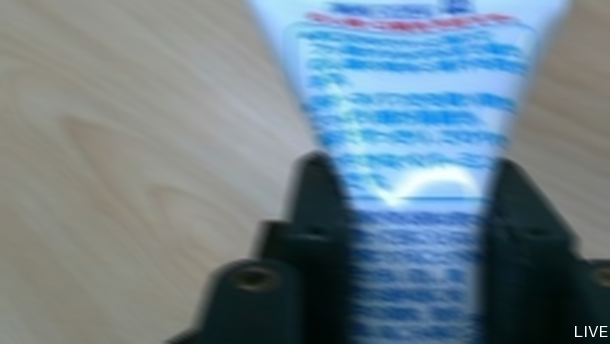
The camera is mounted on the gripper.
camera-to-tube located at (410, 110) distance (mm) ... 88
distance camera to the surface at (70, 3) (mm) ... 269
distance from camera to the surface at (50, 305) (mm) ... 210
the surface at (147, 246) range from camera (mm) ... 211
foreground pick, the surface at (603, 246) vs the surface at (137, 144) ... surface at (603, 246)
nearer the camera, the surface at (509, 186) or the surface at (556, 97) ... surface at (509, 186)
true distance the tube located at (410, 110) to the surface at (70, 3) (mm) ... 235
